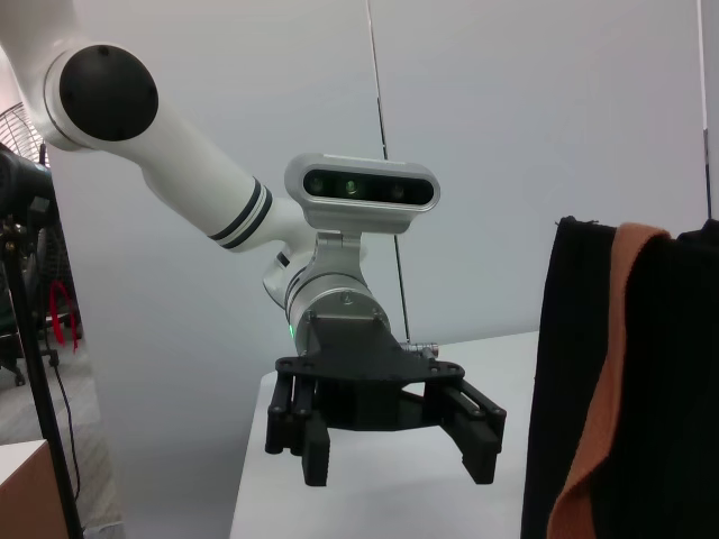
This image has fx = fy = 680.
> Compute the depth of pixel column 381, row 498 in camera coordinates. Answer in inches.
20 in
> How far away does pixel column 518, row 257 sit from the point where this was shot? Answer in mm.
863 mm
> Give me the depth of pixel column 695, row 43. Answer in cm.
83 cm
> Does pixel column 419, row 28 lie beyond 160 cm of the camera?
no
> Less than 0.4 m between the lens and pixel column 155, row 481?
no
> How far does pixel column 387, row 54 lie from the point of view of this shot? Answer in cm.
79 cm
